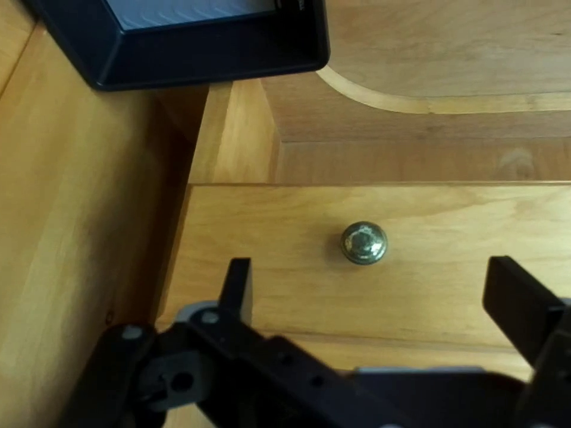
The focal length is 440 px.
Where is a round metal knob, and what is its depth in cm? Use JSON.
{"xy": [364, 242], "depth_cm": 20.6}
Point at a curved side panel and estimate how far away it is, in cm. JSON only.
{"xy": [25, 267], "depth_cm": 26.2}
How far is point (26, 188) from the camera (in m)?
0.260
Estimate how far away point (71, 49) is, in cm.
28.5
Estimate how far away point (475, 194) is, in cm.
21.8
